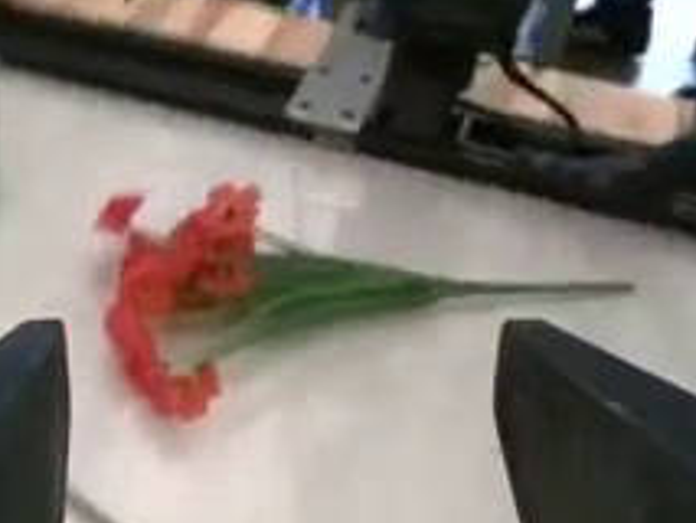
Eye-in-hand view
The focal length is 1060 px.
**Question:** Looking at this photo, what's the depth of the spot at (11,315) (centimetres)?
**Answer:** 53.5 centimetres

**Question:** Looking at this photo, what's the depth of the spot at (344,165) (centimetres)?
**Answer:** 69.7 centimetres

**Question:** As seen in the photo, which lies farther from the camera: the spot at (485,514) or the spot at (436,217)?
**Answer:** the spot at (436,217)

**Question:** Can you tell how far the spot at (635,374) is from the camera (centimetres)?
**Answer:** 9.6 centimetres

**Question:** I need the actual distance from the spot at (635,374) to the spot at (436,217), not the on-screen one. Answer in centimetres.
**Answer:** 57.0 centimetres

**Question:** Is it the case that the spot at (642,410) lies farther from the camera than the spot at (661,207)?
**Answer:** no

